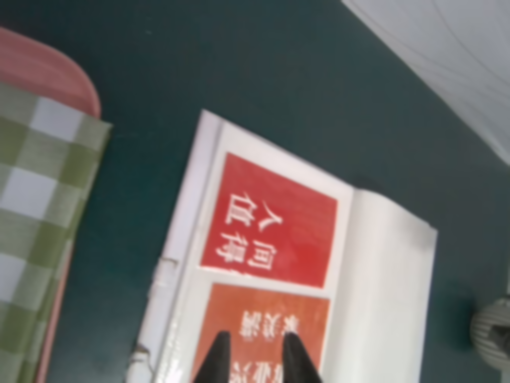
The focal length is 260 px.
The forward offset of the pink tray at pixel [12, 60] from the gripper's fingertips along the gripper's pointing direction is 11.2 centimetres.
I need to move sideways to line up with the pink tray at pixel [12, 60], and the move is 14.9 centimetres left.
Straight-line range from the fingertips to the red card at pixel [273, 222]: 15.2 centimetres.
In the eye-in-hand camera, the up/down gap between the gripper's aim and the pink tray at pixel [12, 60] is 9.1 centimetres up.
